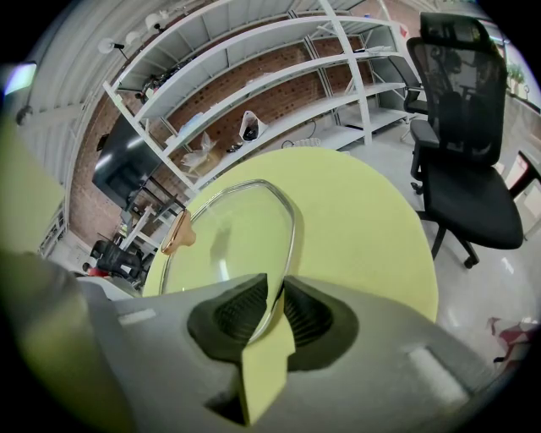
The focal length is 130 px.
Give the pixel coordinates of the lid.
<229, 245>
